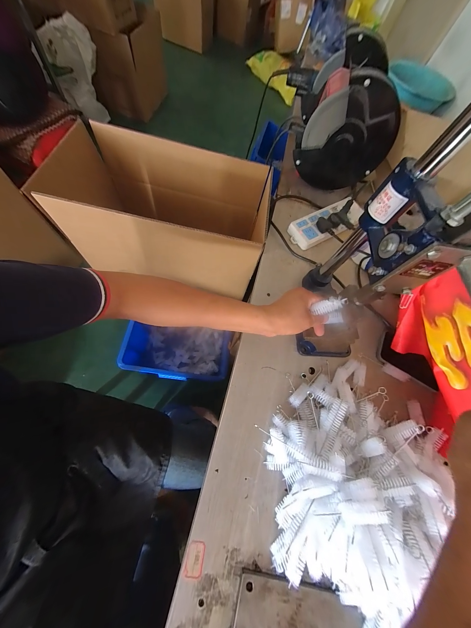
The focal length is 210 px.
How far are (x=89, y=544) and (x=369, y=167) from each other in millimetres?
1039

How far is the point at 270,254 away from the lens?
0.519 meters

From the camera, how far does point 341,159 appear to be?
54.8 cm

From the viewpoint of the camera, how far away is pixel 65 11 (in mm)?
1226

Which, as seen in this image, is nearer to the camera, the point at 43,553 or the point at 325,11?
the point at 43,553

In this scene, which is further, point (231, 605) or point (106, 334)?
point (106, 334)

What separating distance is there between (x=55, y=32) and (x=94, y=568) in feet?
8.044

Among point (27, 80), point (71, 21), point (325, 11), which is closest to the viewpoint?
point (27, 80)

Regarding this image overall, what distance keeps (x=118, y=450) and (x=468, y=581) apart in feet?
1.617

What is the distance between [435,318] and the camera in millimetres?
367

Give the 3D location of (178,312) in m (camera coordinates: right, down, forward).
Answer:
(-0.089, -0.002, 0.322)

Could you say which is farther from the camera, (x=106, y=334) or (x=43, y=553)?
(x=106, y=334)

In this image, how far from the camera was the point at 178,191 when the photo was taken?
0.729m

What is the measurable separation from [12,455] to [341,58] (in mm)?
1172

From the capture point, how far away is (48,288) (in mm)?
255

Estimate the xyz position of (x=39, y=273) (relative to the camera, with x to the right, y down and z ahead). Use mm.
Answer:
(-235, -48, 247)

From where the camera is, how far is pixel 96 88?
1.488 m

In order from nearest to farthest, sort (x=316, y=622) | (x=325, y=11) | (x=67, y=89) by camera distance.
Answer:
(x=316, y=622) < (x=325, y=11) < (x=67, y=89)

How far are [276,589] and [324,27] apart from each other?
2.175 meters

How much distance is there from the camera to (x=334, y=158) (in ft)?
1.800

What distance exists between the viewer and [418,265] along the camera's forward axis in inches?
8.90

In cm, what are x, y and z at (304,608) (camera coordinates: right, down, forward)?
(9.3, 39.6, 27.7)

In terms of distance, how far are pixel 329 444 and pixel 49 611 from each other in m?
0.520
